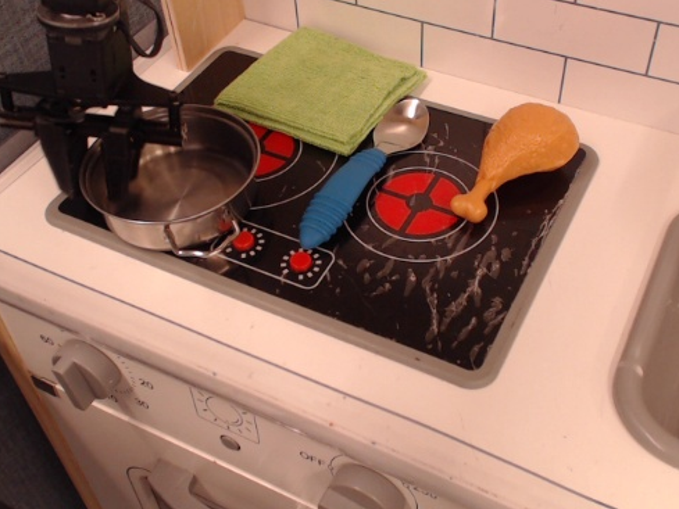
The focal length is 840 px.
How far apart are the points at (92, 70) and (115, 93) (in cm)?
2.0
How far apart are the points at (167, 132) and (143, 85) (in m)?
0.030
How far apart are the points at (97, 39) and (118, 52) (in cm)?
3.0
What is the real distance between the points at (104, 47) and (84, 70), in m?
0.016
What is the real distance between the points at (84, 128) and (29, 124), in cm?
3.0
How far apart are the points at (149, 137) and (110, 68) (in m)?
0.043
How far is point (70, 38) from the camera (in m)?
0.433
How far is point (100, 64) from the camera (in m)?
0.441
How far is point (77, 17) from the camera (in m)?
0.425
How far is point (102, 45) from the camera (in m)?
0.436
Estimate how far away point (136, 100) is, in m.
0.454
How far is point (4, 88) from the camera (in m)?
0.456
